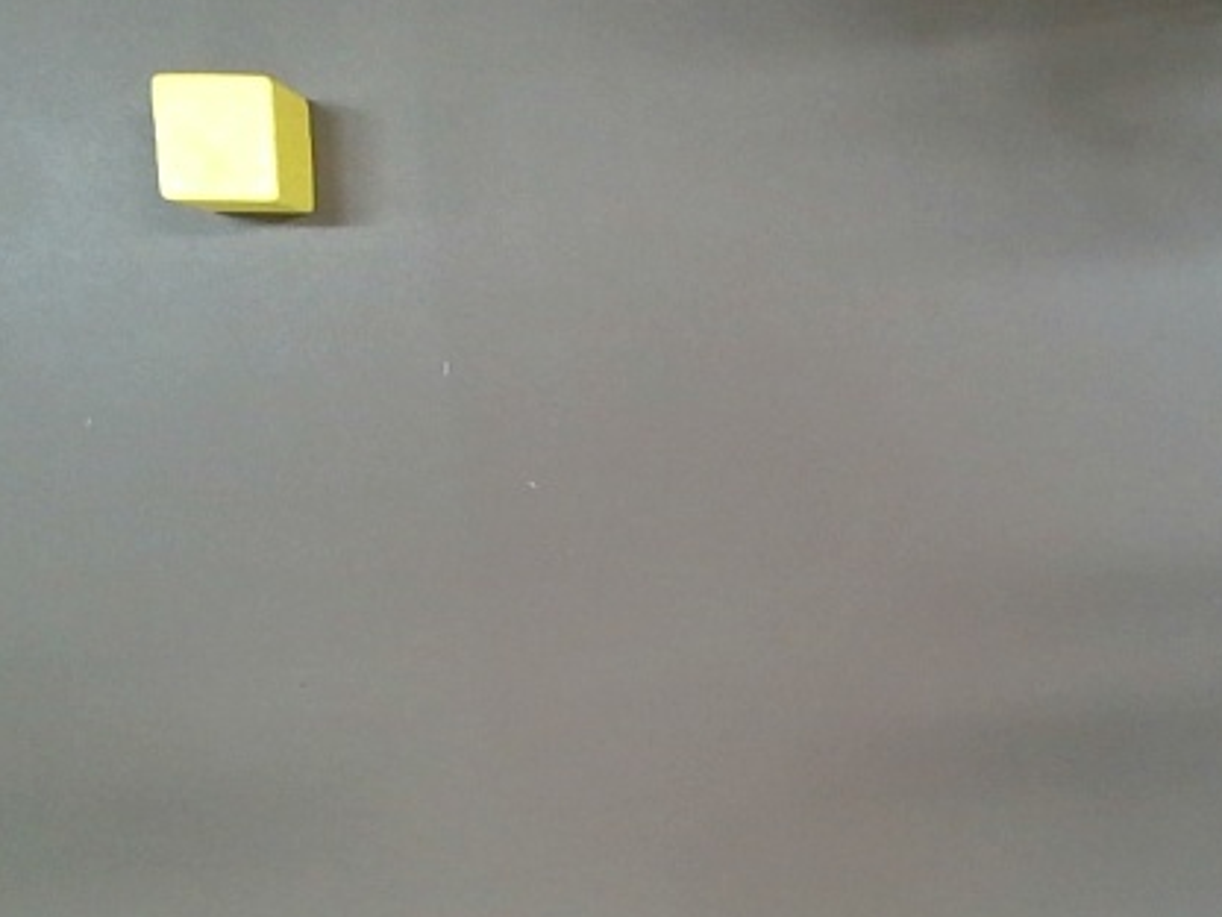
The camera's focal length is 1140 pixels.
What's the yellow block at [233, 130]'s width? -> ~62 millimeters
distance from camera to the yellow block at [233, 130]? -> ~458 millimeters
